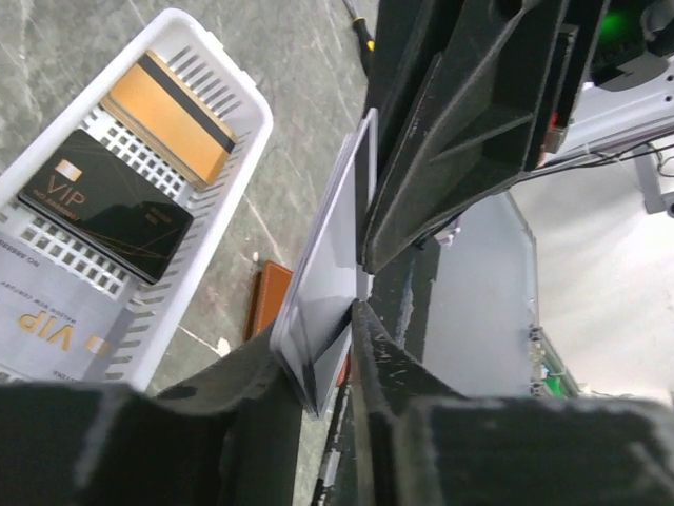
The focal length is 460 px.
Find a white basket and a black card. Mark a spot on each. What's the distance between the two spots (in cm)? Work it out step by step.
White basket: at (174, 36), depth ≈ 31.4 cm
Black card: at (87, 192), depth ≈ 25.6 cm
Difference in the image plane ≈ 11.9 cm
Depth difference = 31.4 − 25.6 = 5.8 cm
Total distance = √(difference in the image plane² + depth difference²) = √(11.9² + 5.8²) = 13.2 cm
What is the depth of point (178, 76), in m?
0.33
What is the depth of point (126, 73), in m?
0.29
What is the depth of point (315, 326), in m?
0.11
